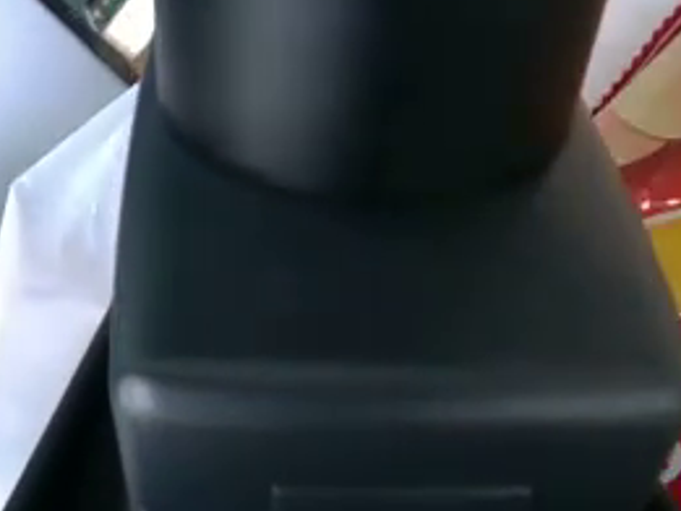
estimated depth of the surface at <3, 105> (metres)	0.376
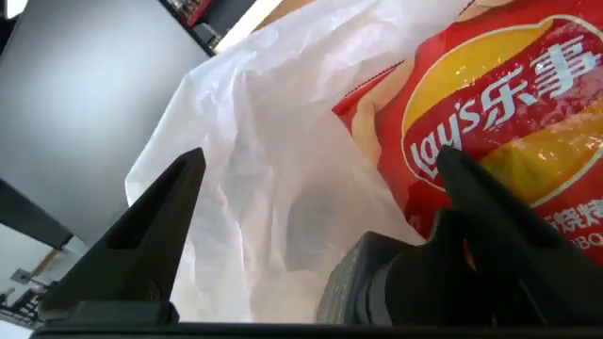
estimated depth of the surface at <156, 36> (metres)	0.356
